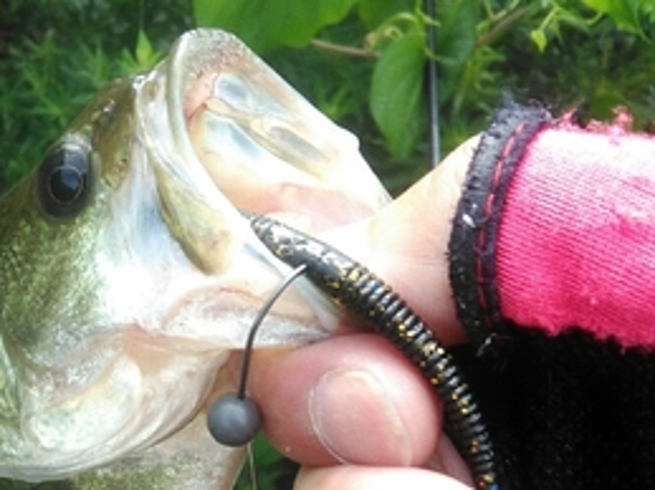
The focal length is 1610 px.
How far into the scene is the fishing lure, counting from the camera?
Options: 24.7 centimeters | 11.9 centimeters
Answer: 24.7 centimeters
